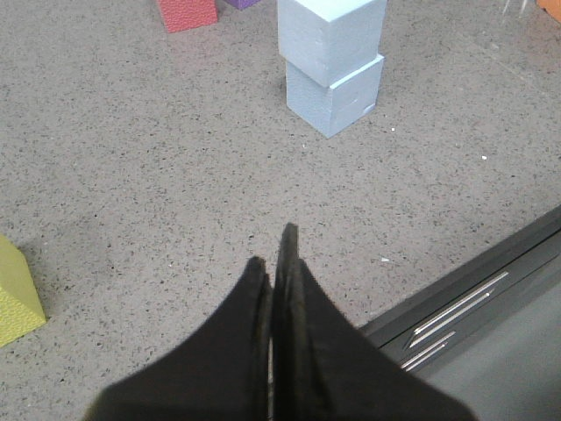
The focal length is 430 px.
camera range to the spot at column 90, row 291 (cm)	31.1
Distance (the spot at column 517, row 61, the spot at column 31, row 55) (cm)	52.2
distance camera to the spot at column 31, row 55 (cm)	48.0
camera proximity the spot at column 353, row 203 vs the spot at column 517, row 61	spot at column 353, row 203
the spot at column 46, row 46 observed depth (cm)	49.1
